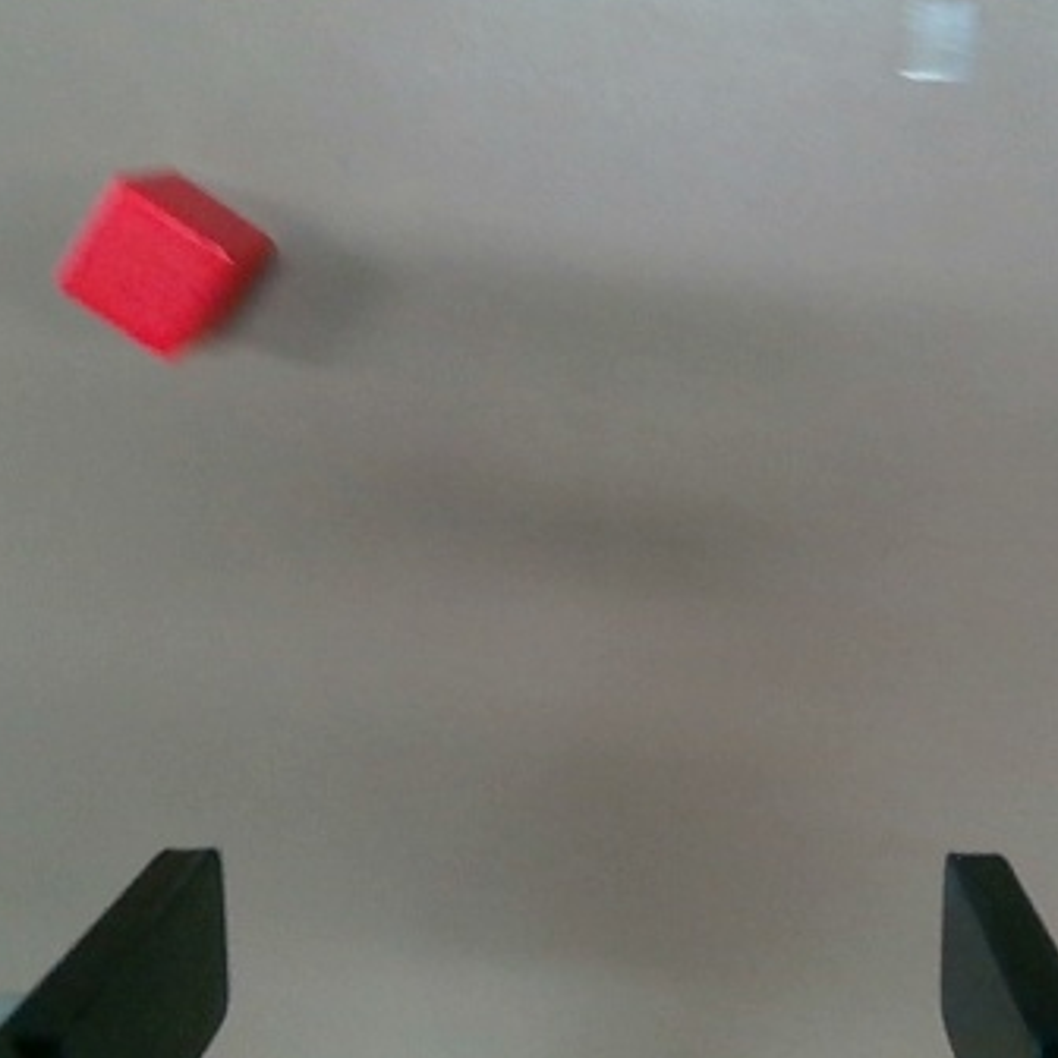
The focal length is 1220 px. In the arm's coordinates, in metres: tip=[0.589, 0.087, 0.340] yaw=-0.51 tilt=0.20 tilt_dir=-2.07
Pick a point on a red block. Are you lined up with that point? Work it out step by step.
Red block: pixel (162, 262)
Spot straight below the gripper: (636, 328)
Error right in the picture ≈ -0.172 m
Error up in the picture ≈ 0.037 m
Picture right, in the arm's axes = (cos(yaw), sin(yaw)) = (cos(-0.51), sin(-0.51)) = (0.873, -0.488)
Picture up, in the arm's axes = (-sin(yaw), cos(yaw)) = (0.488, 0.873)
Move = error right × picture right + error up × picture up = -0.172 × (0.873, -0.488) + 0.037 × (0.488, 0.873) = (-0.132, 0.116) m
Target = tip + move = (0.589, 0.087) + (-0.132, 0.116) = (0.457, 0.203) m
Length of the move = √((-0.132)² + 0.116²) = 0.176 m
Lined up (within 0.02 m)? 0.176 ≥ 0.02, so no
